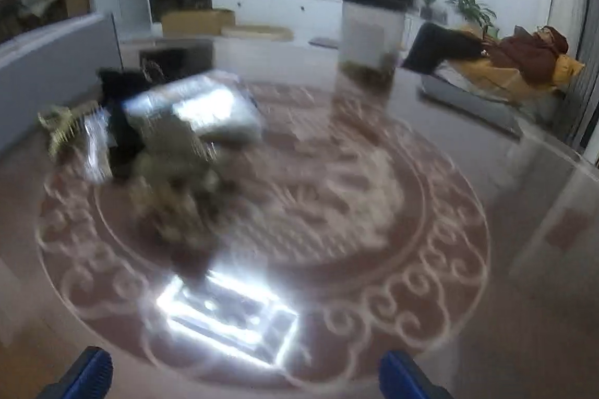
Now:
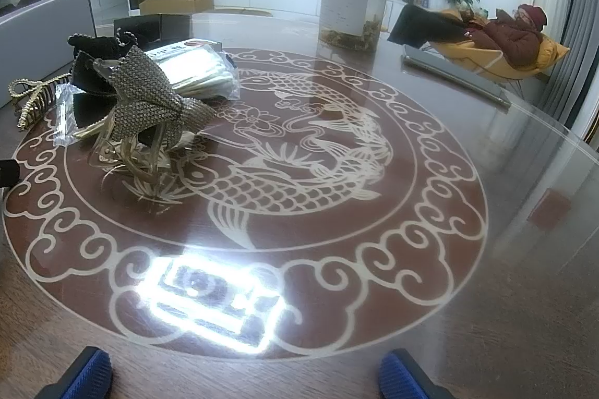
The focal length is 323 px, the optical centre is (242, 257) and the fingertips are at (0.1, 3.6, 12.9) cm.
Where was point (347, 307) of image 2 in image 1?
[350, 349]
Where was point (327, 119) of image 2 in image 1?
[343, 161]
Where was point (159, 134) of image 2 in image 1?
[189, 183]
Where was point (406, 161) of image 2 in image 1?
[415, 205]
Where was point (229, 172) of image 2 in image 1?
[251, 218]
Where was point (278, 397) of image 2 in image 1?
out of view
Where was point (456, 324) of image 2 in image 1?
[448, 363]
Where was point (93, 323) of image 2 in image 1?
[127, 353]
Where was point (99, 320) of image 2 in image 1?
[133, 350]
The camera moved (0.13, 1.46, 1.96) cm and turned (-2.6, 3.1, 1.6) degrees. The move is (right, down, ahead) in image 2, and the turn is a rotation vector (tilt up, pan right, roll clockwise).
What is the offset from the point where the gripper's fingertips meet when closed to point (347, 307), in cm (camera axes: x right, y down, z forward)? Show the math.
Same point in image 1: (350, 349)
Lens distortion: too large to triangulate
Depth by eye ≈ 13.0 cm
Right of the camera ≈ 4.4 cm
Down from the camera ≈ 2.1 cm
From the fingertips = (right, down, depth) - fingertips = (4.4, 2.1, 13.0) - (0.1, 3.6, 12.9) = (4.3, -1.5, 0.1) cm
Between the fingers? maybe
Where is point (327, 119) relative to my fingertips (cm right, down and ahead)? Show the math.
Same point in image 1: (343, 161)
Lens distortion: too large to triangulate
Depth by eye ≈ 21.8 cm
Right of the camera ≈ 6.3 cm
Down from the camera ≈ -10.3 cm
From the fingertips = (right, down, depth) - fingertips = (6.3, -10.3, 21.8) - (0.1, 3.6, 12.9) = (6.2, -13.9, 8.9) cm
Between the fingers? no
